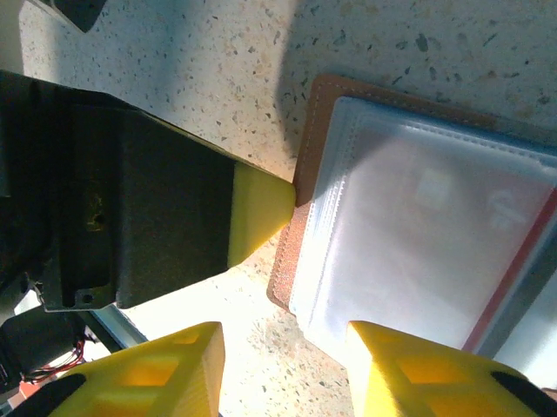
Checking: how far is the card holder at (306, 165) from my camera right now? 0.133 m
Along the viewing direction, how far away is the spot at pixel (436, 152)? 0.092 m
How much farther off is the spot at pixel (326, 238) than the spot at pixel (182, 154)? 0.031 m
